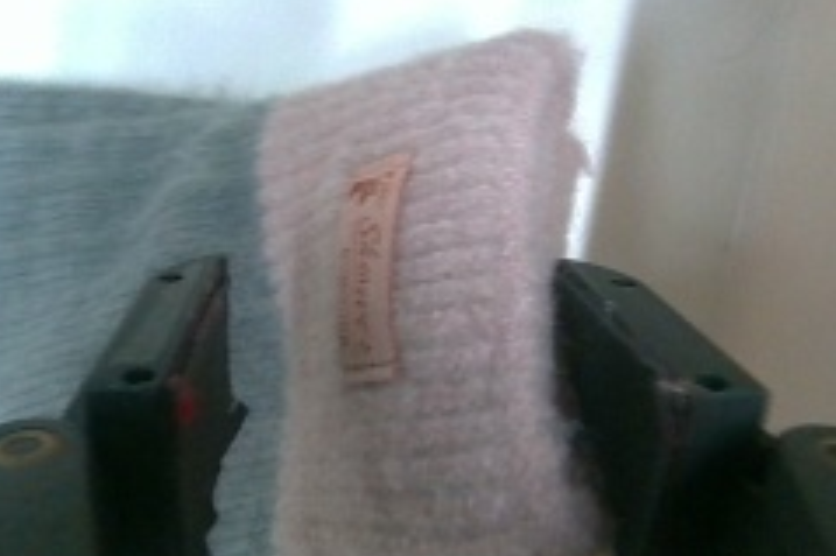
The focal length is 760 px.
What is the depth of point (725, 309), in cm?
14.8
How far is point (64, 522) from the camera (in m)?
0.06
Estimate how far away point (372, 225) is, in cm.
9.9
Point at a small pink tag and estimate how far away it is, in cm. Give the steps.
Location: (372, 197)
Endpoints: (364, 383), (379, 163)
Apparent span = √((379 − 364)² + (383 − 163)²) = 221 px
Actual span ≈ 3.0 cm
Distance from the camera = focal length × actual span / apparent span = 760 × 3.0 / 221 = 10.3 cm
